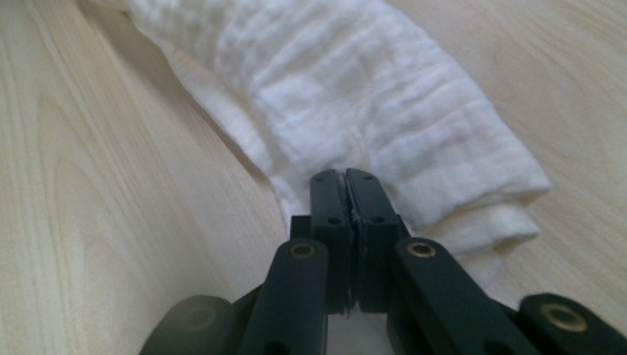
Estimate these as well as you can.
Determine whether the surface at column 126, row 70 is located at a distance greater than 10 centimetres from the camera. Return a boolean.

true

Taking depth into account, what's the distance between the surface at column 420, row 206 and the surface at column 126, row 70? No need to be exact.

roughly 15 centimetres

Can you measure the surface at column 91, row 259 to the surface at column 108, row 133? No need to be exact.

Straight line: 5 centimetres.

